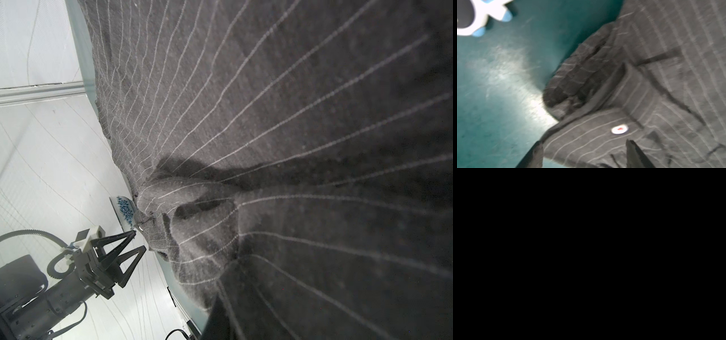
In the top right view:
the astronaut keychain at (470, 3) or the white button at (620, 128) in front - The astronaut keychain.
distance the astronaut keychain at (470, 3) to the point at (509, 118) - 8 centimeters.
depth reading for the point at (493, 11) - 8 centimeters.
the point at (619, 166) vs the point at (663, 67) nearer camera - The point at (663, 67).
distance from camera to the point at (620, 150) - 13 centimeters.
